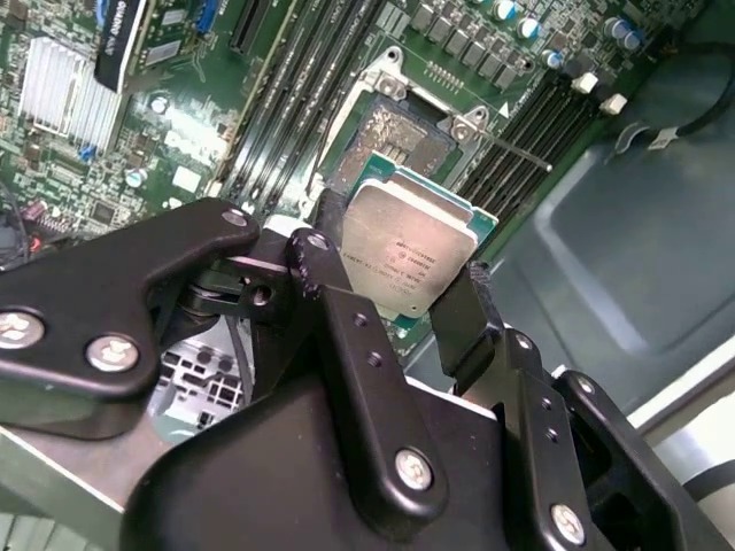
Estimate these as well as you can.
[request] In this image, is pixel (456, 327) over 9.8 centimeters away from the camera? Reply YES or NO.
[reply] YES
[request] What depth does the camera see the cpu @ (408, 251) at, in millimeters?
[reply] 144 millimeters
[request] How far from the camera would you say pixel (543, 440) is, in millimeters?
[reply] 84 millimeters
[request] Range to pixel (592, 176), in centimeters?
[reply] 24.8 centimeters
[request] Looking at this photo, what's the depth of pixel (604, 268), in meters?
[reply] 0.209 meters
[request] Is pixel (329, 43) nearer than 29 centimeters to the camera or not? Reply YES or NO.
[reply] YES
